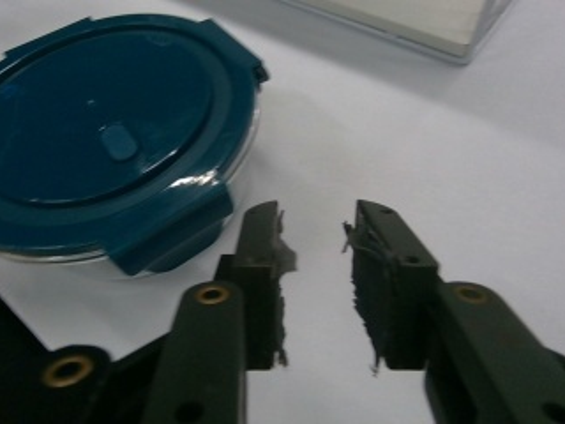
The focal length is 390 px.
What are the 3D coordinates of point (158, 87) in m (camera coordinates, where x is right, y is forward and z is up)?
(-0.059, 0.181, 0.059)

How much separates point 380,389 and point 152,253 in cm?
11.4

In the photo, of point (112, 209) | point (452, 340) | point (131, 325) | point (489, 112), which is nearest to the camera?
point (452, 340)

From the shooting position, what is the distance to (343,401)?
16.7 cm

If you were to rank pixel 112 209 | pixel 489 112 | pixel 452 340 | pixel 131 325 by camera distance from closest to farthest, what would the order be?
pixel 452 340, pixel 112 209, pixel 131 325, pixel 489 112

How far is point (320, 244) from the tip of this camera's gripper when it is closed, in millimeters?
97

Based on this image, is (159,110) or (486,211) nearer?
(159,110)

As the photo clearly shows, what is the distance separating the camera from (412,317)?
0.08m

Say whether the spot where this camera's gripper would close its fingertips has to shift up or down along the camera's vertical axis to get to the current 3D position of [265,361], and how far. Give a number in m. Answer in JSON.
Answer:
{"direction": "down", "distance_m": 0.026}

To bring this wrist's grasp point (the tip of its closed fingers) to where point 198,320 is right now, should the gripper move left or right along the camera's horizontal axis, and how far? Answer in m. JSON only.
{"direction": "left", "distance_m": 0.024}

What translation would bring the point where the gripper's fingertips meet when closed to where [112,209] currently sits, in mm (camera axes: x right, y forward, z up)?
(-76, 38, 7)

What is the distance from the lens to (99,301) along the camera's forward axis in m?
0.20

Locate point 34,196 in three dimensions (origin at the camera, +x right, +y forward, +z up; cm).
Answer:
(-10.0, 15.4, 0.6)

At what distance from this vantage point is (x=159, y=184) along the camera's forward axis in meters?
0.15

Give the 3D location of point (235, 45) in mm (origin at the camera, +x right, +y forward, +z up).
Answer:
(-24, 198, 86)

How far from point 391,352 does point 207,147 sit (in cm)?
11.3

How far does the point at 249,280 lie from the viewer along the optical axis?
0.265 ft

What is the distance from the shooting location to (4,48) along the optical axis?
1.085ft

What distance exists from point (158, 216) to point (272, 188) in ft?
0.31

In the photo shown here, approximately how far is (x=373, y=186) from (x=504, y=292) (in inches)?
3.40

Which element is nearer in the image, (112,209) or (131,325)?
(112,209)

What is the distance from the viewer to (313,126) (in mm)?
254

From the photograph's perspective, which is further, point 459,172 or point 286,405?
point 459,172

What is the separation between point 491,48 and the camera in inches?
10.98

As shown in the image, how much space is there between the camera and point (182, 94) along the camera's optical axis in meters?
0.18

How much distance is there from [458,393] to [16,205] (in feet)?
0.55
